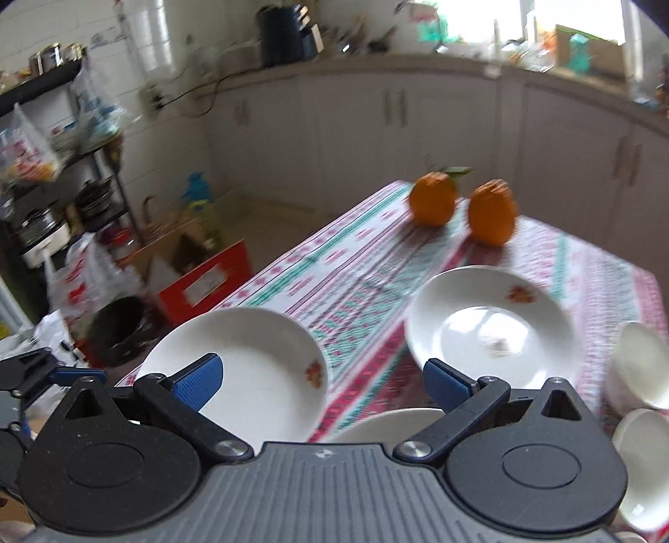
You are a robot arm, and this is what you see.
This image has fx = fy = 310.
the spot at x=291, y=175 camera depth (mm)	1479
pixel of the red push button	No red push button visible
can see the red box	YES
